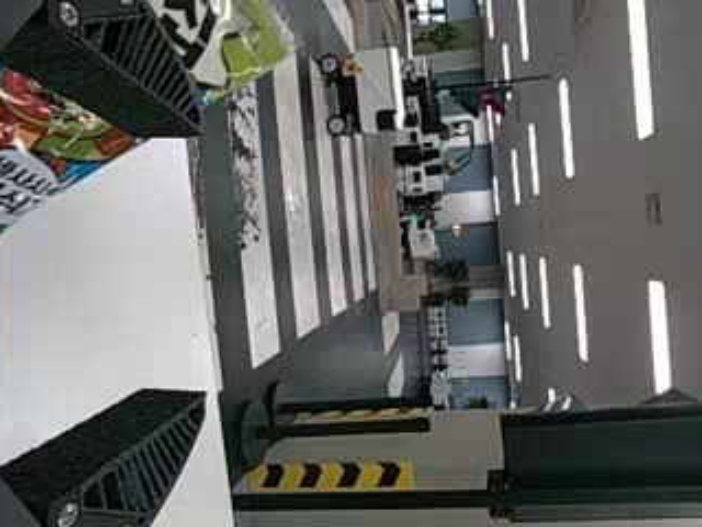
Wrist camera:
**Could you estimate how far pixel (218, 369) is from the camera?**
Depth: 214.8 centimetres.

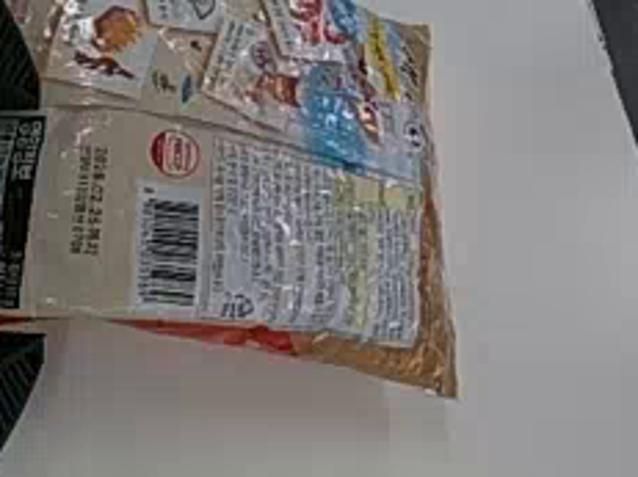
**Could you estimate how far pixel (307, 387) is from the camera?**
Depth: 24.0 centimetres.

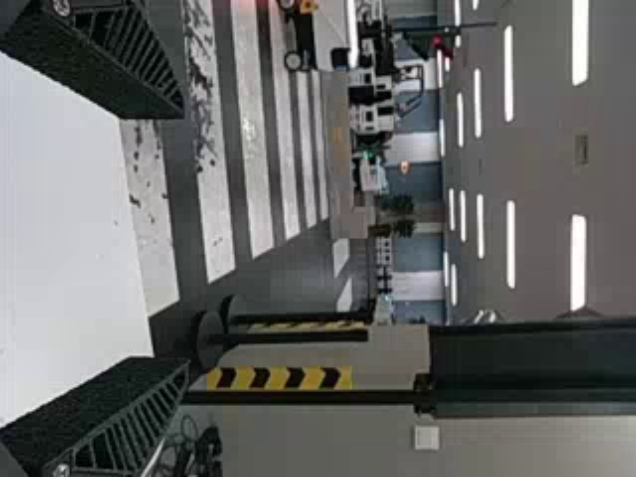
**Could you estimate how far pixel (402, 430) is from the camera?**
Depth: 219.7 centimetres.

